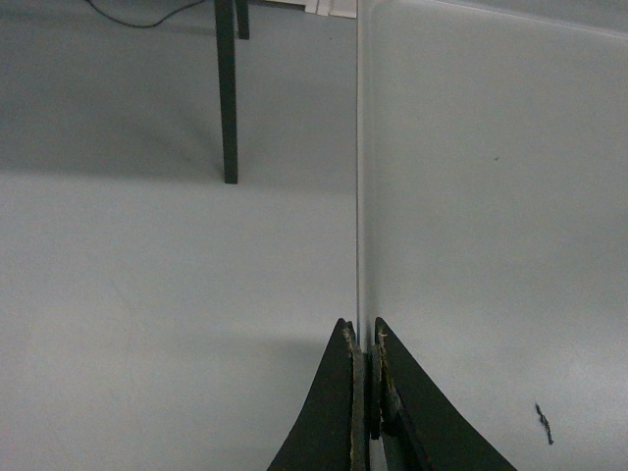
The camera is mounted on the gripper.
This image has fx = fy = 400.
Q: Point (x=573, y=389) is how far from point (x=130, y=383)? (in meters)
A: 0.934m or so.
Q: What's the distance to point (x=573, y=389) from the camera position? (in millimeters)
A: Estimated at 111mm.
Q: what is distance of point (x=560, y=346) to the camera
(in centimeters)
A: I'd estimate 11.5cm.
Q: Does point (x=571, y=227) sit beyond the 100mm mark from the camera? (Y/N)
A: Y
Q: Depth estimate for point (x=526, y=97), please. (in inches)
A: Close to 6.8in.
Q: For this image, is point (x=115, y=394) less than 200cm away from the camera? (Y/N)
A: Y
